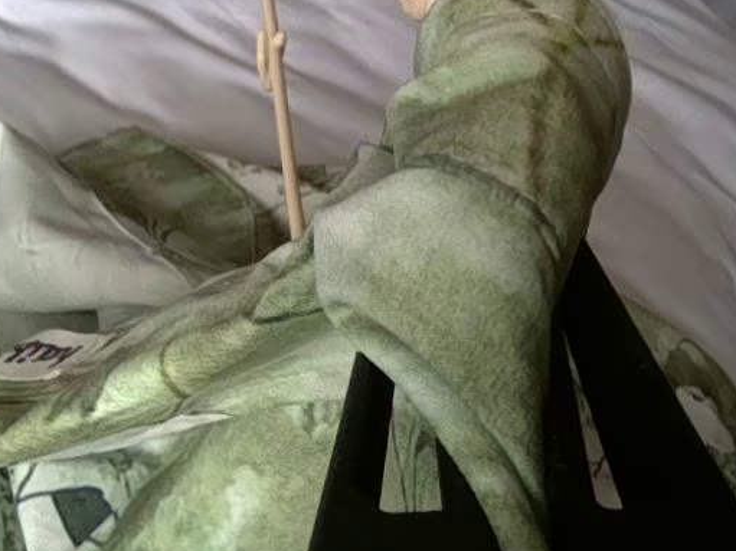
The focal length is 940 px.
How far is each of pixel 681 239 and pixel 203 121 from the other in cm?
27.6

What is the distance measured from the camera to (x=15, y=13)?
16.92 inches

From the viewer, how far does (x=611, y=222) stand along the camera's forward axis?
1.658 ft

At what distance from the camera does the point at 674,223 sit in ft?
1.737

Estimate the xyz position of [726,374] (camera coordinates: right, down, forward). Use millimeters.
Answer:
(195, 55, 503)

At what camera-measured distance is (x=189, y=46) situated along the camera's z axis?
1.499ft

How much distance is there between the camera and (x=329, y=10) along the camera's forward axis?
0.503 meters

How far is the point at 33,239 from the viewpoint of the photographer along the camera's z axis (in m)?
0.264

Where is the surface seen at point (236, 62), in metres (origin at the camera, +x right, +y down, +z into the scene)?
(-0.066, -0.105, 0.462)

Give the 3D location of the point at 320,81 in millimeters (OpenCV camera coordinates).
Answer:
(-25, -99, 477)

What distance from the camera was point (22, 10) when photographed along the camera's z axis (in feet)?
1.417

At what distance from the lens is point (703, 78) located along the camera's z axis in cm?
60.0

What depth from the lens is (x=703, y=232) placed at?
1.768ft
